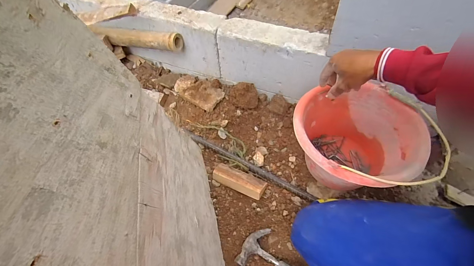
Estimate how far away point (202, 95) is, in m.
0.87
